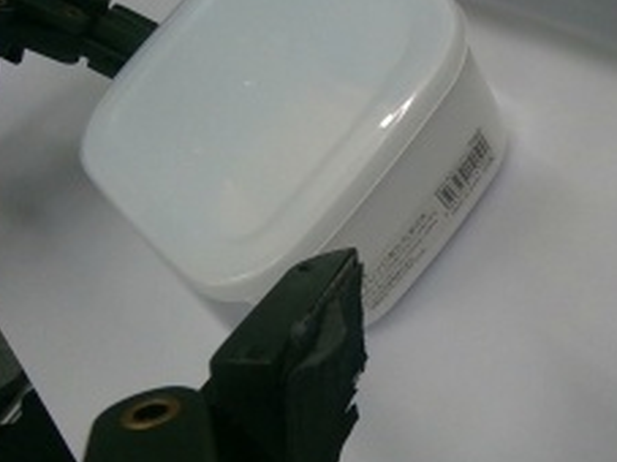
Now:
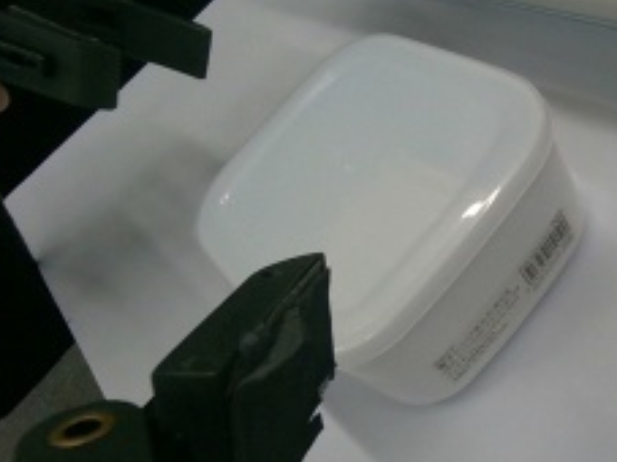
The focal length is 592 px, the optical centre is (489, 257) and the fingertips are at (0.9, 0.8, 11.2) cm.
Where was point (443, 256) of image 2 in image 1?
[351, 176]
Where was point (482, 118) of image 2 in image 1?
[391, 26]
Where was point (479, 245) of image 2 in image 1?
[389, 165]
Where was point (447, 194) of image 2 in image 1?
[354, 110]
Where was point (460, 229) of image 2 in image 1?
[368, 148]
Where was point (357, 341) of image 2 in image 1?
[263, 266]
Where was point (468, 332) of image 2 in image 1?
[383, 259]
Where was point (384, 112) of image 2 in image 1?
[286, 20]
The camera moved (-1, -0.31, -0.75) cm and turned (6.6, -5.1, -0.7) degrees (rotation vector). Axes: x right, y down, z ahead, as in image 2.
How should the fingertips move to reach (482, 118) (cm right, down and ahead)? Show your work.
Match in image 1: (391, 26)
Lens distortion: small
Corrected for the turn = (391, 26) rotated by (-6.6, 5.1, 0.7) degrees = (449, 103)
Disparity in x = 449 - 482 = -33 px
Pixels from centre = 449 - 489 = -40 px
Depth = (focal length · move right - pixels from centre · move ahead) / disparity = (592 · (-1) - (-40) · (-0.75)) / (-33) = (-592 - 30) / (-33) = -622 / (-33) = 18.8 cm
Right of the camera = (x - centre x) · depth / focal length = (482 - 489) · 18.8 / 592 = -0.2 cm
Down from the camera = (y - centre y) · depth / focal length = (118 - 257) · 18.8 / 592 = -4.4 cm
From the fingertips = (right, down, depth) - fingertips = (-0.2, -4.4, 18.8) - (0.9, 0.8, 11.2) = (-1.1, -5.2, 7.6) cm
Between the fingers? no
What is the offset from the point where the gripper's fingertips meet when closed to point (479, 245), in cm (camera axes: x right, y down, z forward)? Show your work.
Match in image 1: (389, 165)
Lens distortion: small
Corrected for the turn = (389, 165) rotated by (-6.6, 5.1, 0.7) degrees = (444, 234)
Disparity in x = 444 - 479 = -35 px
Pixels from centre = 444 - 489 = -45 px
Depth = (focal length · move right - pixels from centre · move ahead) / disparity = (592 · (-1) - (-45) · (-0.75)) / (-35) = (-592 - 33.75) / (-35) = -625.75 / (-35) = 17.9 cm
Right of the camera = (x - centre x) · depth / focal length = (479 - 489) · 17.9 / 592 = -0.3 cm
Down from the camera = (y - centre y) · depth / focal length = (245 - 257) · 17.9 / 592 = -0.4 cm
From the fingertips = (right, down, depth) - fingertips = (-0.3, -0.4, 17.9) - (0.9, 0.8, 11.2) = (-1.2, -1.2, 6.7) cm
Between the fingers? no
